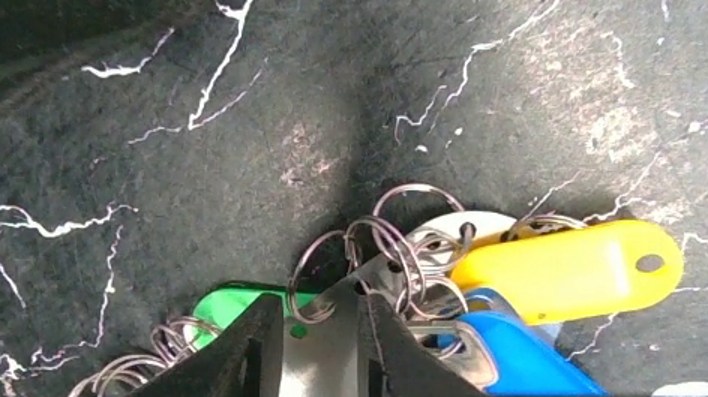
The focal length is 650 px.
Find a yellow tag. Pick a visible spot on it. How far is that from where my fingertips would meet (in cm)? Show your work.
Where the fingertips would meet: pixel (316, 308), depth ≈ 14.9 cm
Yellow tag: pixel (599, 270), depth ≈ 13.7 cm
Forward = object depth − fingertip depth = 13.7 − 14.9 = -1.2 cm
Right of the fingertips ≈ 6.0 cm
Down from the fingertips ≈ -0.9 cm
Distance = √(forward² + right² + down²) = √((-1.2)² + 6.0² + (-0.9)²) = 6.2 cm
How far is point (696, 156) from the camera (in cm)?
14.2
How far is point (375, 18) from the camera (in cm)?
14.5
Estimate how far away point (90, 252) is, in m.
0.171
